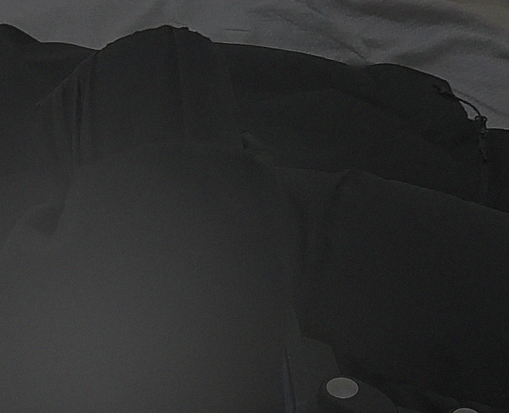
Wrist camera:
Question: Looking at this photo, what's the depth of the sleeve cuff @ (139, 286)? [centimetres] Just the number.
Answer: 6.1

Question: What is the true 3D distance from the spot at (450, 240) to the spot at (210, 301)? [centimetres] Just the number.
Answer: 8.5

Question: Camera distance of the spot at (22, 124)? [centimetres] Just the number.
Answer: 20.7

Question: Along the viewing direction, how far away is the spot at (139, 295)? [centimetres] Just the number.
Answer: 6.0

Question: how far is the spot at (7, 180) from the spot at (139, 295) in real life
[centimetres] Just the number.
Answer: 16.5

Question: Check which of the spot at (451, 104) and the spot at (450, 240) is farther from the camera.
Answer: spot at (451, 104)

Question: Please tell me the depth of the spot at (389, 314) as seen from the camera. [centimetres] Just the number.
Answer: 10.2

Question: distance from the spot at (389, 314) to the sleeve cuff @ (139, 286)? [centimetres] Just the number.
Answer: 7.0

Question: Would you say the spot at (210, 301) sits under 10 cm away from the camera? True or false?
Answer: true

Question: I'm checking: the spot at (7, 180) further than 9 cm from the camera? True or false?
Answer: true

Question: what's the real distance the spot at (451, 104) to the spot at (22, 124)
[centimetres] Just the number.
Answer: 29.9

